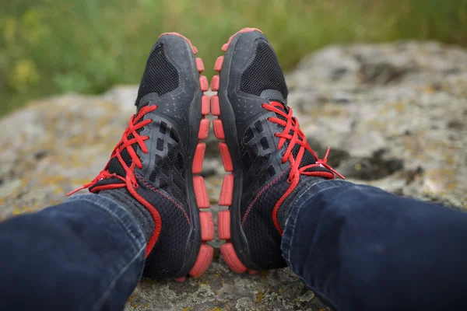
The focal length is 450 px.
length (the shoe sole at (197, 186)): 28 centimetres.
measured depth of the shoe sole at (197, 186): 56 centimetres.
